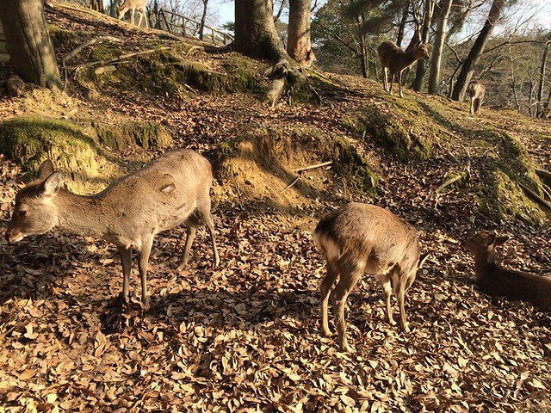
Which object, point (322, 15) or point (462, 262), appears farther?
point (322, 15)

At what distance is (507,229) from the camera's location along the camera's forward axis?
29.9ft

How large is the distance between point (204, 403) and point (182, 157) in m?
3.28

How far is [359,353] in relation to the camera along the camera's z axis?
4.89 m

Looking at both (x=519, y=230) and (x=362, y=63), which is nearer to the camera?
(x=519, y=230)

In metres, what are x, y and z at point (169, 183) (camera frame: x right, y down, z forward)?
(-1.40, -0.30, 4.88)

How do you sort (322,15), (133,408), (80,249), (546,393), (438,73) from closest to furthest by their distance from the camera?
(133,408)
(546,393)
(80,249)
(438,73)
(322,15)

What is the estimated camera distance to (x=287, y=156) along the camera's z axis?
8.85m

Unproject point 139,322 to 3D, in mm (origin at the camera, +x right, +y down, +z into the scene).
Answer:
(-1695, 1448, 4633)

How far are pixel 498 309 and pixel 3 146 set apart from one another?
8.78 meters

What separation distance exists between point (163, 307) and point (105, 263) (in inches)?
49.7

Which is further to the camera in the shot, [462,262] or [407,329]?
[462,262]

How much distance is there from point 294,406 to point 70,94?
8.02m

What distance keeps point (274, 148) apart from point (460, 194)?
197 inches

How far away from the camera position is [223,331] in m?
4.79

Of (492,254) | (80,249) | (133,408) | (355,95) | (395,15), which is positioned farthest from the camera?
(395,15)

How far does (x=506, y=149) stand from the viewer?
1207 centimetres

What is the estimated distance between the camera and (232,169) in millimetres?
7992

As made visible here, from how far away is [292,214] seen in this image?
803 cm

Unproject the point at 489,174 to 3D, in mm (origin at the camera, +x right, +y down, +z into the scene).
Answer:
(6044, -912, 10469)

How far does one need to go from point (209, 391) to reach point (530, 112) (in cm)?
4111

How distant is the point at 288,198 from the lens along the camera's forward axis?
8336 mm

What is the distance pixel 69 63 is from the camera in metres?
9.08
